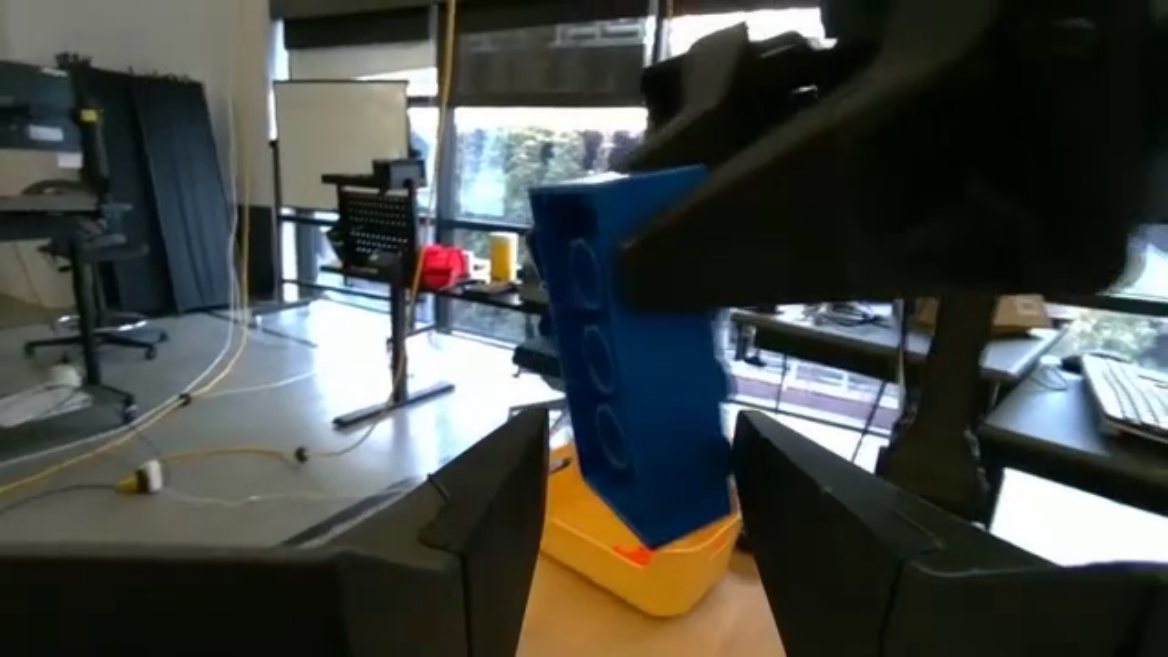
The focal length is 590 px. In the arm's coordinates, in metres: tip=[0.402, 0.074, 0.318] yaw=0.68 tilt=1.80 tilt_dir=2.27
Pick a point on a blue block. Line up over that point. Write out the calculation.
Blue block: pixel (639, 362)
Spot straight below the gripper: (636, 494)
Error right in the image ≈ -0.003 m
Error up in the image ≈ -0.009 m, after correcting for the viewing angle (in raw pixels, the point is above the landing spot)
Image right, in the arm's axes = (cos(yaw), sin(yaw)) = (cos(0.68), sin(0.68)) = (0.778, 0.629)
Image up, in the arm's axes = (-sin(yaw), cos(yaw)) = (-0.629, 0.778)
Move = error right * image right + error up * image up = -0.003 * (0.778, 0.629) + (-0.009) * (-0.629, 0.778) = (0.003, -0.009) m
New position = tip + move = (0.402, 0.074) + (0.003, -0.009) = (0.405, 0.065) m
Length of the move = sqrt(0.003^2 + (-0.009)^2) = 0.009 m
Lined up before the move (within 0.02 m)? 0.009 < 0.02, so yes
